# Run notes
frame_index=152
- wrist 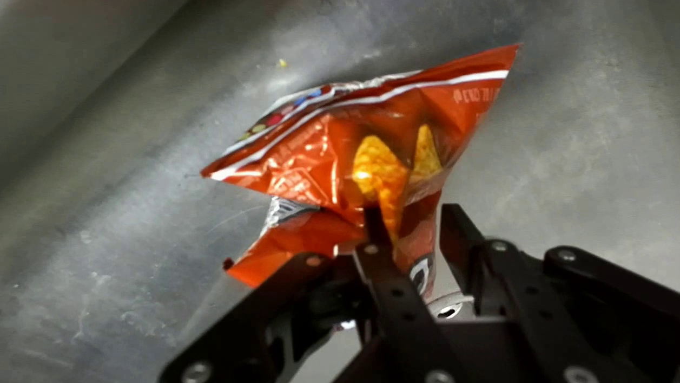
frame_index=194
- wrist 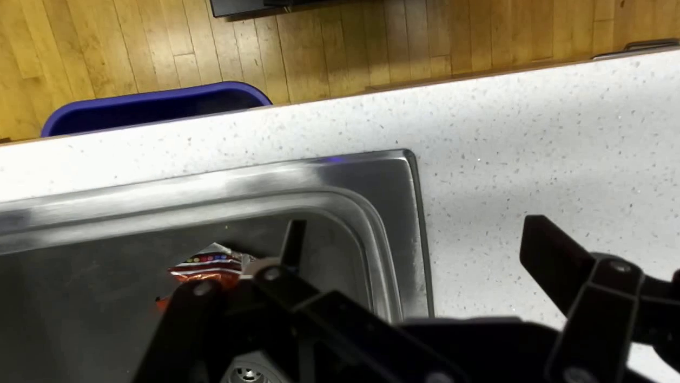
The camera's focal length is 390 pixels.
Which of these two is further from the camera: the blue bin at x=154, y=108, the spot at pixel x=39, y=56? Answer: the spot at pixel x=39, y=56
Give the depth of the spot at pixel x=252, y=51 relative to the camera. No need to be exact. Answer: 1107 mm
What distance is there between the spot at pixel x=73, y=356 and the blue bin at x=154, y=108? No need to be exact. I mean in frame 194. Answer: 397 mm
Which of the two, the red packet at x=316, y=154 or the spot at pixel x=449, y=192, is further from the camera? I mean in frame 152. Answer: the spot at pixel x=449, y=192
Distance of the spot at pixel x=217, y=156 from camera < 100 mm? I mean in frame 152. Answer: no
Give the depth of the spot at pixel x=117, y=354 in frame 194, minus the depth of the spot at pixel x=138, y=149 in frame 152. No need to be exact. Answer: 289 mm
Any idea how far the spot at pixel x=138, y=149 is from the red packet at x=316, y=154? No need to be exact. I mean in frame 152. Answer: 99 mm
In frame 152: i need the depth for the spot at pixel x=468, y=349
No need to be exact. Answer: 86 mm
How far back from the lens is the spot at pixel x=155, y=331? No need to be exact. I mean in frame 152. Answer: 240 mm
